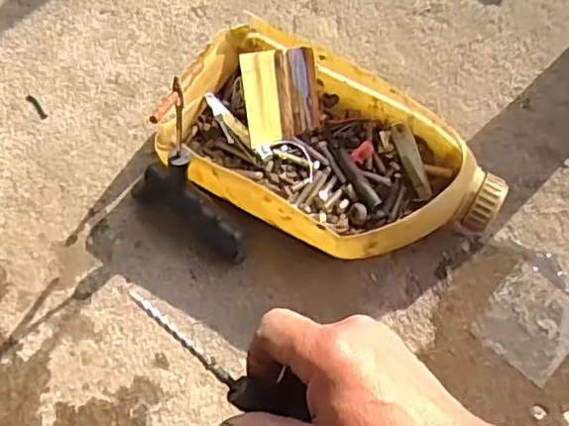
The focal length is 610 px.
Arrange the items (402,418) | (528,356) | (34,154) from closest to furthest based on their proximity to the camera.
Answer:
(402,418), (528,356), (34,154)

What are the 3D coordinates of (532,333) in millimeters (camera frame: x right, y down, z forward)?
(188, 91, 460)

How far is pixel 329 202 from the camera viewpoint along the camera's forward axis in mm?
479

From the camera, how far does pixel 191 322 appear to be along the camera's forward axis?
0.47 m

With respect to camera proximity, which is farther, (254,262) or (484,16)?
(484,16)

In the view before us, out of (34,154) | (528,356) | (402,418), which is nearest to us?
(402,418)

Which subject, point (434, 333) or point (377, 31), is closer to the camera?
point (434, 333)

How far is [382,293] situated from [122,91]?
27.9 cm

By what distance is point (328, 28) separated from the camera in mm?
534

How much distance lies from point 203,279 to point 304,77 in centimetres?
17.8

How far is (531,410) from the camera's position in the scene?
445 millimetres

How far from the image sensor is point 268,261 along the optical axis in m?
0.48

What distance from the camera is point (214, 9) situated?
1.783ft

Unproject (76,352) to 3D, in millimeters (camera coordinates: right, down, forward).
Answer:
(-159, 107, 467)

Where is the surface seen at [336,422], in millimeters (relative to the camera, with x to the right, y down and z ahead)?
(23, 94, 274)

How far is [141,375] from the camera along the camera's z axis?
18.18 inches

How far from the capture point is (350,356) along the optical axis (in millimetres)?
278

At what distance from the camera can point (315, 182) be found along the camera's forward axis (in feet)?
1.57

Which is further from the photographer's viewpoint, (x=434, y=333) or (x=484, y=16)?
(x=484, y=16)

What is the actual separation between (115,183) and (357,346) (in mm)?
292

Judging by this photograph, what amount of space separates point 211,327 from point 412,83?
0.26m

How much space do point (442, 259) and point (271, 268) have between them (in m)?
0.14

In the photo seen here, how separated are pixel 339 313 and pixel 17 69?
0.35 meters
